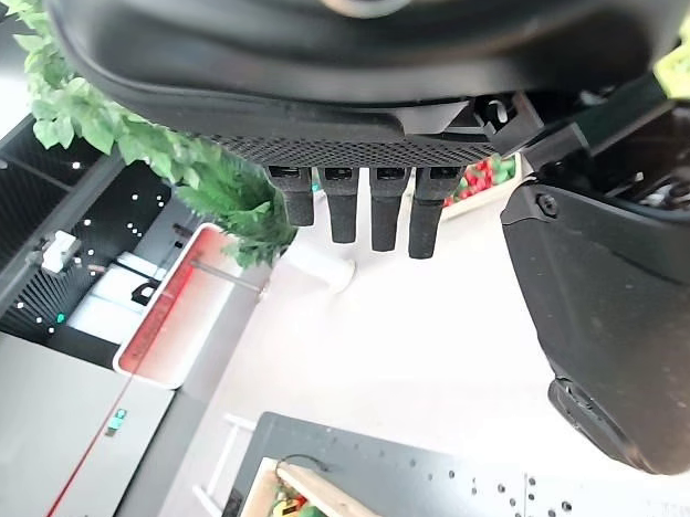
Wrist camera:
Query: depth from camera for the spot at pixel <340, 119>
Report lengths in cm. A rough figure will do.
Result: roughly 6 centimetres
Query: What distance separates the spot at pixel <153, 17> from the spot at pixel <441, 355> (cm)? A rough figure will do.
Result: roughly 123 centimetres
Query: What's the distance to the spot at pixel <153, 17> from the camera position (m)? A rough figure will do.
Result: roughly 0.05 metres
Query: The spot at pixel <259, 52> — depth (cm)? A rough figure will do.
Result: roughly 5 centimetres
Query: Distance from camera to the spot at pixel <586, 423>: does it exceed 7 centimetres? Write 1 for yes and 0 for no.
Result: 1
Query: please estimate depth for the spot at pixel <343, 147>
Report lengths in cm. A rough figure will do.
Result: roughly 8 centimetres
